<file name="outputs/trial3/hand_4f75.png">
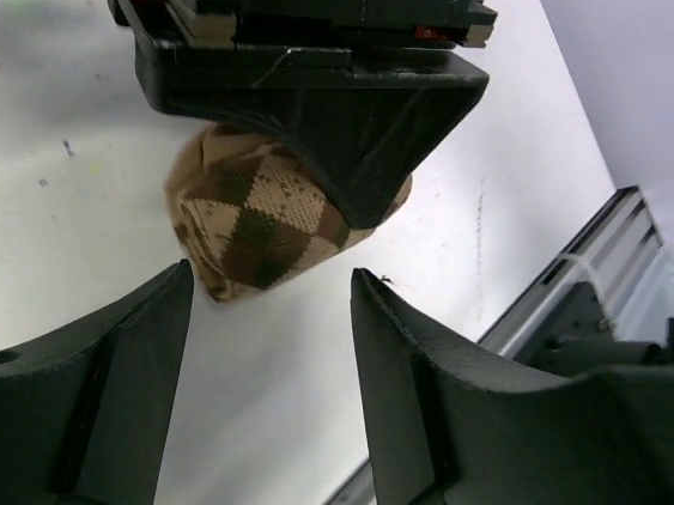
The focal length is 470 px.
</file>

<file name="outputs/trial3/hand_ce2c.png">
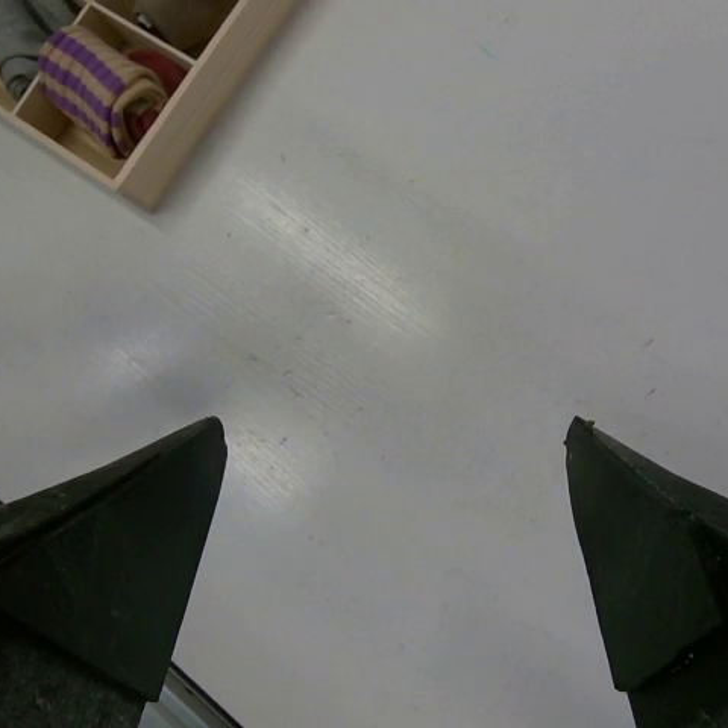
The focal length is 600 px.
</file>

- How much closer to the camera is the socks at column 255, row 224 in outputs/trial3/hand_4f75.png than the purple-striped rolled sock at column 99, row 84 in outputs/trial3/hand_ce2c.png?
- 274 mm.
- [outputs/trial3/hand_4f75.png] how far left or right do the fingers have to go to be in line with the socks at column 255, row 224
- 6 mm left.
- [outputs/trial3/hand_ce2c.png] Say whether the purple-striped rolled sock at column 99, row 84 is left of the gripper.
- Yes.
